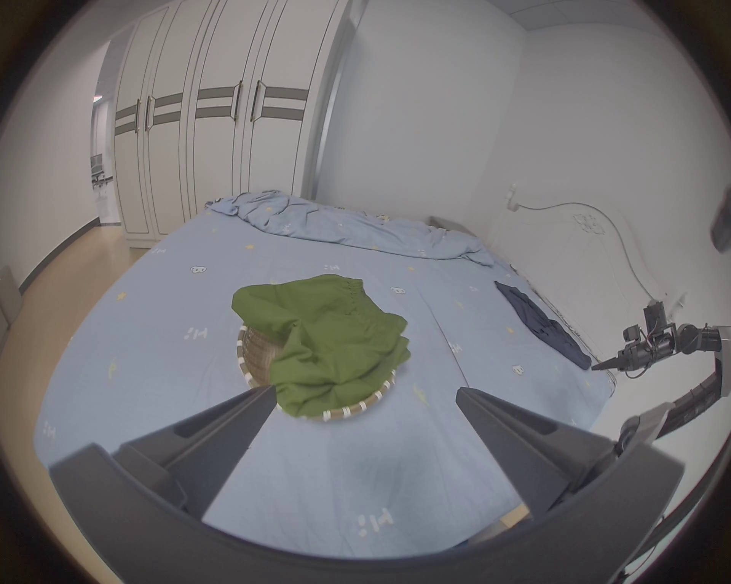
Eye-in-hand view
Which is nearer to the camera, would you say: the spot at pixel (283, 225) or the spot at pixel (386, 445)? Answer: The spot at pixel (386, 445).
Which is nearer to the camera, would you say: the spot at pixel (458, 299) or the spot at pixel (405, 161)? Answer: The spot at pixel (458, 299).
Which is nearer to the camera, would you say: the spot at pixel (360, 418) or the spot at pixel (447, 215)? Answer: The spot at pixel (360, 418).
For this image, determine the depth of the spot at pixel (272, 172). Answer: 1011 millimeters.
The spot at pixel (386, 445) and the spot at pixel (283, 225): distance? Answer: 796 millimeters.
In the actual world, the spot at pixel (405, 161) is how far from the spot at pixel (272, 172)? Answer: 1133 millimeters.
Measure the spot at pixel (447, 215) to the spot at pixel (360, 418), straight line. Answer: 2111 millimeters.
